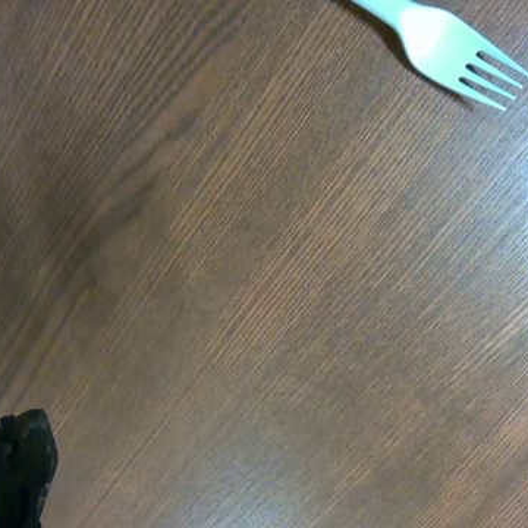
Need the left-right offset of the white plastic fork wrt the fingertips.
Around 2.7 inches right.
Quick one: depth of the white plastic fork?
It's 8.1 inches away.
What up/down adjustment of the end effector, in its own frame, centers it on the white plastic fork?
You need 2.8 inches up.
